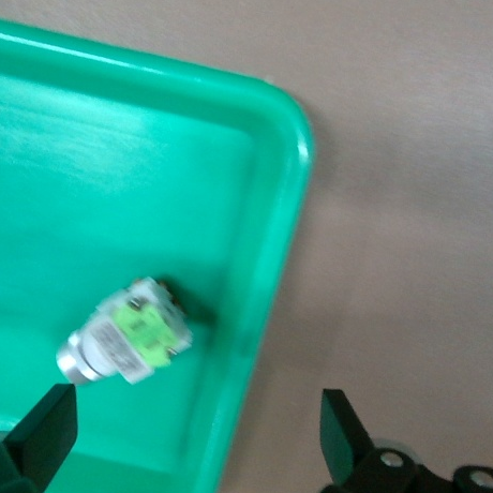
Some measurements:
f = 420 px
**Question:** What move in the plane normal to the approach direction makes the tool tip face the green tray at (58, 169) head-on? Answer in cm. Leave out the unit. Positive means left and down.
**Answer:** [7.1, -10.0]

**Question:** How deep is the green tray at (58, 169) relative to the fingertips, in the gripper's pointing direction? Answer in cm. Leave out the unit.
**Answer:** 4.5

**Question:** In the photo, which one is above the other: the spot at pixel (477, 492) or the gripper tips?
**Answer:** the gripper tips

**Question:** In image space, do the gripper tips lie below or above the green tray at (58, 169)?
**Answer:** below

